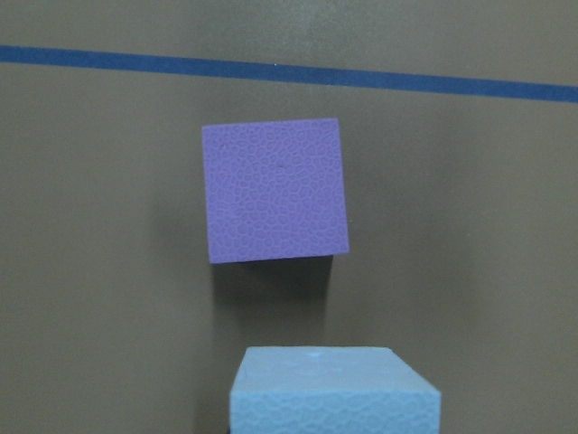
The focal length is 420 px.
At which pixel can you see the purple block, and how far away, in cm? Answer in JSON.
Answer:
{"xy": [275, 191], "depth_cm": 18.0}

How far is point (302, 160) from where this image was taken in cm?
18.2

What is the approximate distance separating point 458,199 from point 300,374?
15.5cm

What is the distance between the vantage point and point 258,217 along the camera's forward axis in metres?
0.180

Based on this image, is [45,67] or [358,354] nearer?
[358,354]

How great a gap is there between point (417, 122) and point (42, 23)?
0.741 ft

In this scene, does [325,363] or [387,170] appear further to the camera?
[387,170]

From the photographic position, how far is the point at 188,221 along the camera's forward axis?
9.37 inches

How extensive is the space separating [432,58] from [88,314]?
247 mm

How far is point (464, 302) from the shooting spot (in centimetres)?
23.9

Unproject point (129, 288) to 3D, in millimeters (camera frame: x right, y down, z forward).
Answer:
(-90, 41, 236)

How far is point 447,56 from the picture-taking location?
0.805 ft

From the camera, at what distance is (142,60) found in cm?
24.2

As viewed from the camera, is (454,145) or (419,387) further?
(454,145)

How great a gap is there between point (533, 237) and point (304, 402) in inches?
7.41

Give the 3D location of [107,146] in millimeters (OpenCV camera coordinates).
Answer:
(-104, -39, 239)

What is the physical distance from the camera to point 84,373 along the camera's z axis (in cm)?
23.3

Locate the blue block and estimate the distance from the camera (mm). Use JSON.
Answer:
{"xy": [334, 393], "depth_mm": 121}

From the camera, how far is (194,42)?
9.56 inches
